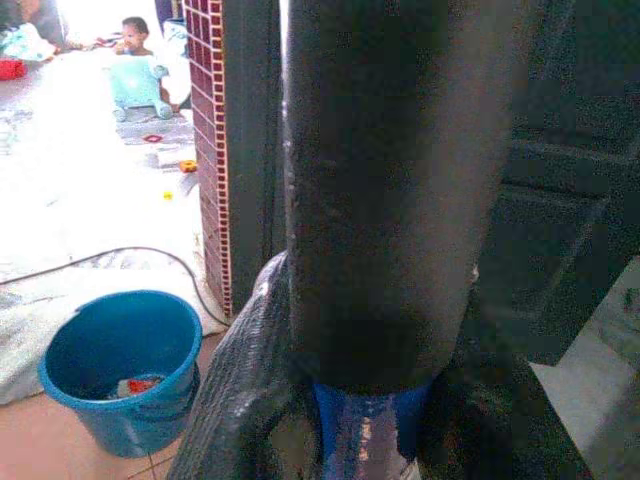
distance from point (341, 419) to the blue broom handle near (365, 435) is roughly 0.2 inches
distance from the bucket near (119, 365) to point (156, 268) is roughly 16.6 inches
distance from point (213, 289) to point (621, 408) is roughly 41.8 inches
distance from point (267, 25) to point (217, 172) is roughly 11.7 inches
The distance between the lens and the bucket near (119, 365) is 35.0 inches.
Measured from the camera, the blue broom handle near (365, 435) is 2.6 inches away.
